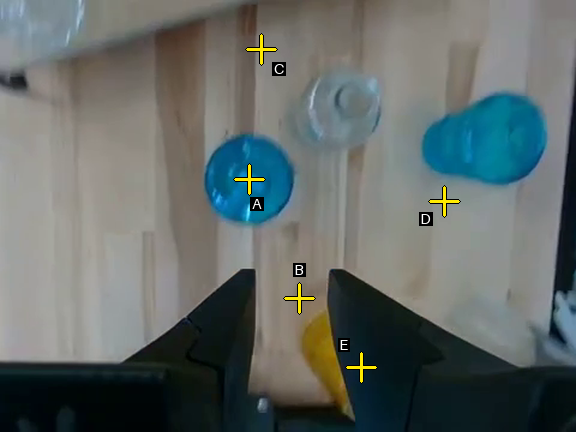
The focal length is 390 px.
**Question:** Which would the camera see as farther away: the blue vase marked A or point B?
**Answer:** point B

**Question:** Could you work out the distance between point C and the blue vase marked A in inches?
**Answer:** 5.8 inches

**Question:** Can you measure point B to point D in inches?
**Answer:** 6.7 inches

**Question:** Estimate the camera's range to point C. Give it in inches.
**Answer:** 13.6 inches

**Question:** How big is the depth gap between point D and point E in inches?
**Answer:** 12.2 inches

